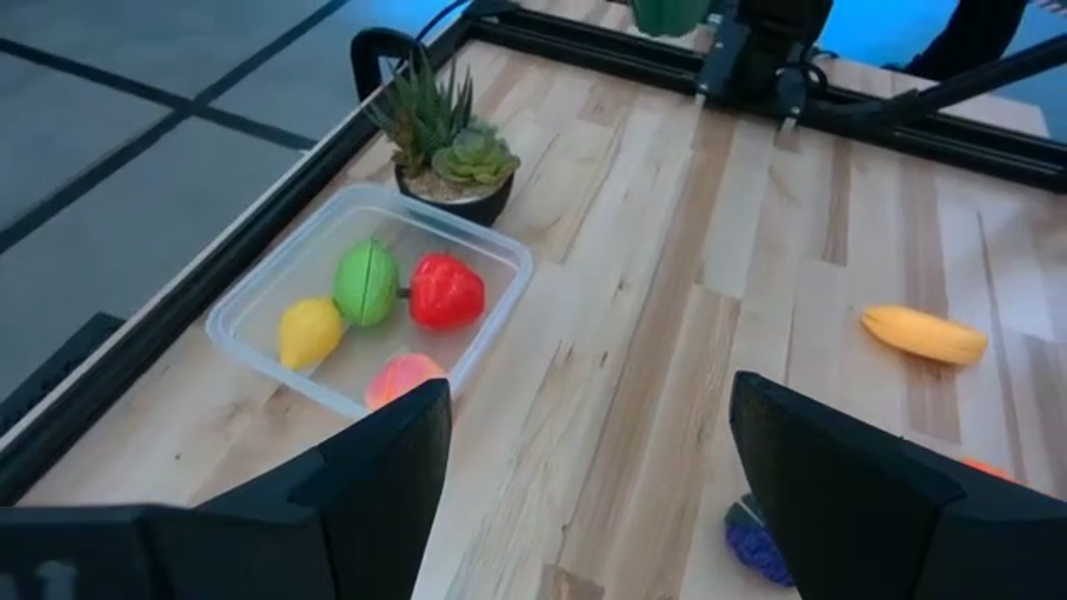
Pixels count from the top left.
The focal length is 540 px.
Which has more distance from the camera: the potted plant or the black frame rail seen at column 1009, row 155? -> black frame rail
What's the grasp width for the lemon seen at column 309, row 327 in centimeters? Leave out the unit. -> 4.2
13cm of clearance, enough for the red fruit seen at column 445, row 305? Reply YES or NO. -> YES
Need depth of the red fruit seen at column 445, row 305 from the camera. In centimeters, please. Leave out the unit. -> 39.0
